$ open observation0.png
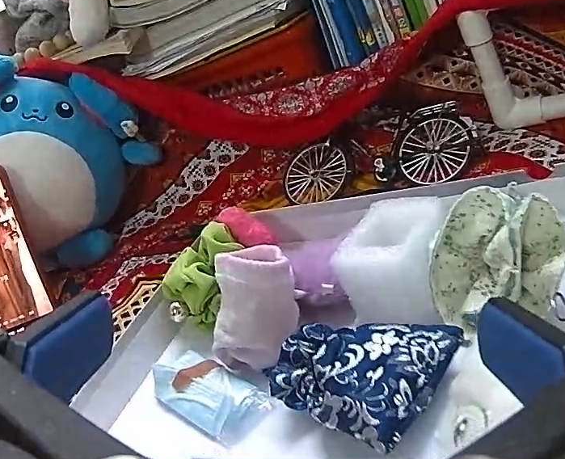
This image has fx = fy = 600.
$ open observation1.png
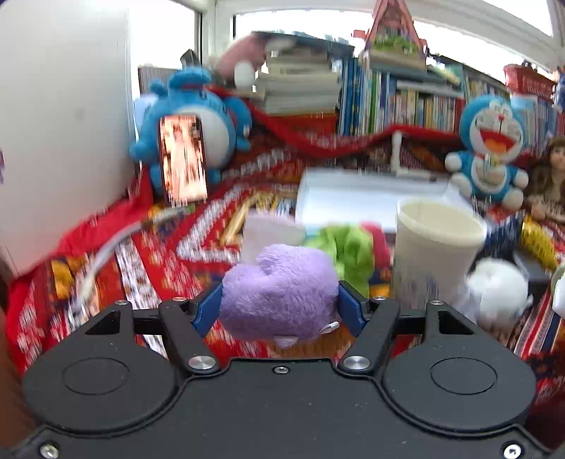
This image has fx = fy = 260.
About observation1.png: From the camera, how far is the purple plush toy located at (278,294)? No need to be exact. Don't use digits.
Twelve centimetres
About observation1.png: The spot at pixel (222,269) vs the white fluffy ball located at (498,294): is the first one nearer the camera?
Nope
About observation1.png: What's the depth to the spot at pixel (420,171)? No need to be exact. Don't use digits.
Fifty-nine centimetres
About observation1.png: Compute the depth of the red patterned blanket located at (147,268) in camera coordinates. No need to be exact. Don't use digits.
Twenty-seven centimetres
